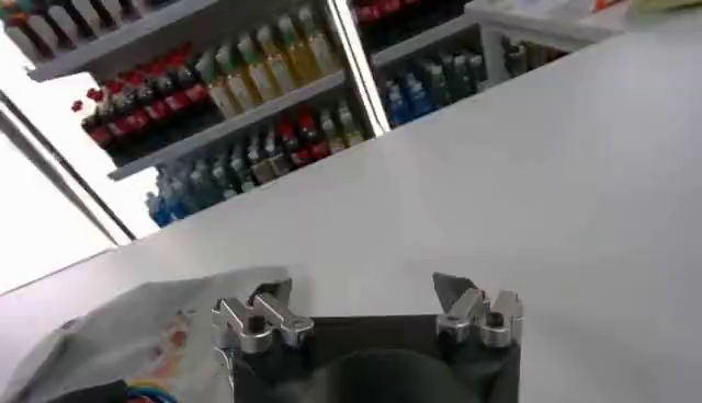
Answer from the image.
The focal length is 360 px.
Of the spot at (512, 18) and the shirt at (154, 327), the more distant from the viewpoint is the spot at (512, 18).
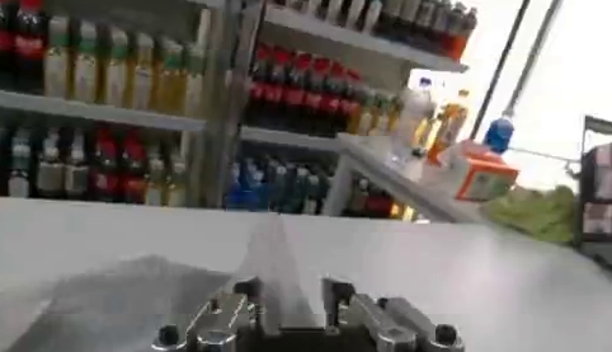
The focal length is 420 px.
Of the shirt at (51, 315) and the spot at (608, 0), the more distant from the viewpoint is the spot at (608, 0).
